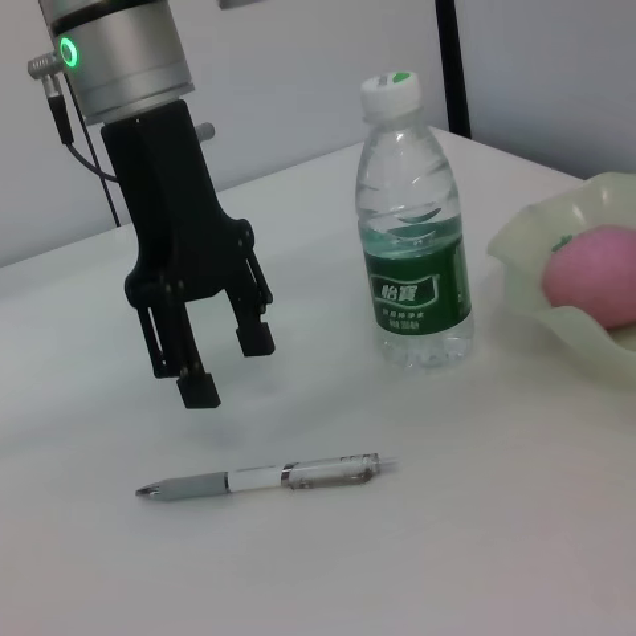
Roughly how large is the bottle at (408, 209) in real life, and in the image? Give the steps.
Physical size: about 17.8 cm
Endpoints: (393, 73), (426, 368)
Size in the image = sqrt((426 - 393)^2 + (368 - 73)^2) = 297 px
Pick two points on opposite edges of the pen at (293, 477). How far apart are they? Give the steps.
Physical size: about 14.1 cm
Endpoints: (139, 496), (384, 466)
Size in the image = sqrt((384 - 139)^2 + (496 - 466)^2) = 247 px
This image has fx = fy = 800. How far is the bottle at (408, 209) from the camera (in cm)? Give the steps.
Depth = focal length * physical size / size in the image = 800 * 17.8 / 297 = 47.9 cm
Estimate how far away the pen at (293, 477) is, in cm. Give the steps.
Depth = focal length * physical size / size in the image = 800 * 14.1 / 247 = 45.7 cm
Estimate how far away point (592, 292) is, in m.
0.467
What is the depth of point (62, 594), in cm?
41.4
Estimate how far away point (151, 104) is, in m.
0.377
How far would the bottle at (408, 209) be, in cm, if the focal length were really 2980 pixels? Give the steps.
Depth = focal length * physical size / size in the image = 2980 * 17.8 / 297 = 178.6 cm
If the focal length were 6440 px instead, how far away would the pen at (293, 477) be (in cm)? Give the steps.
Depth = focal length * physical size / size in the image = 6440 * 14.1 / 247 = 367.6 cm
